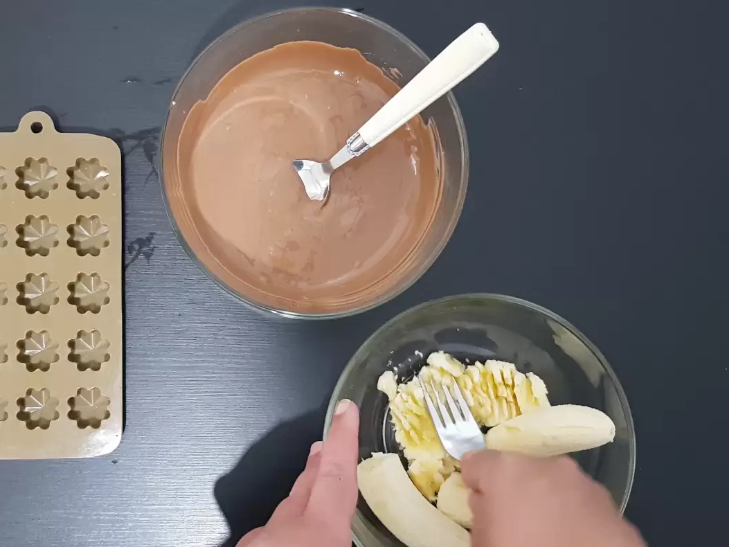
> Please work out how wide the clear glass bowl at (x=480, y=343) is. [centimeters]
19.0 cm, roughly.
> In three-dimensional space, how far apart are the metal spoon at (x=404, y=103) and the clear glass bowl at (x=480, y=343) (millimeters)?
~182 mm
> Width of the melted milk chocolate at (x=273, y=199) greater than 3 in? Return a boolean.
True
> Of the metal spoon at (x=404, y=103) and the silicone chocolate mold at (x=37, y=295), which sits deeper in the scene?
Looks like the silicone chocolate mold.
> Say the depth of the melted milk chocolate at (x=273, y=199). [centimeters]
It's 49.3 cm away.
